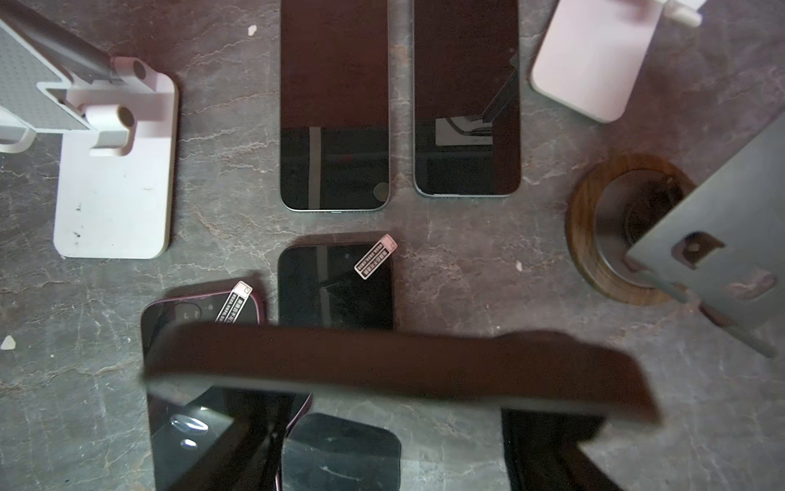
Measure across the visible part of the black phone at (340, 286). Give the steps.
True size ≈ 7.0 cm
Endpoints: (278, 287), (392, 286)
Size in the image = √((392 - 278)² + (287 - 286)²) = 114 px
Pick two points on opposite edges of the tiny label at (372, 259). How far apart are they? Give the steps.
True size ≈ 2.9 cm
Endpoints: (359, 274), (392, 239)
Size in the image = √((392 - 359)² + (274 - 239)²) = 48 px
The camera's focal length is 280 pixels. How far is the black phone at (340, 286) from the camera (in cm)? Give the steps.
Depth = focal length · true size / size in the image = 280 · 7.0 / 114 = 17.2 cm
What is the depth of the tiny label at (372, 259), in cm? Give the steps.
Depth = focal length · true size / size in the image = 280 · 2.9 / 48 = 16.9 cm
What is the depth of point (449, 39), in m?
0.181
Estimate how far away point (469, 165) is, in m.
0.178
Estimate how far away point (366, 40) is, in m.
0.179
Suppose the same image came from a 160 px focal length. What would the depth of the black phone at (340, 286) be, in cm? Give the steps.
Depth = focal length · true size / size in the image = 160 · 7.0 / 114 = 9.8 cm
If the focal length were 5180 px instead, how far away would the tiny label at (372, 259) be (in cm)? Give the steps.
Depth = focal length · true size / size in the image = 5180 · 2.9 / 48 = 313.0 cm
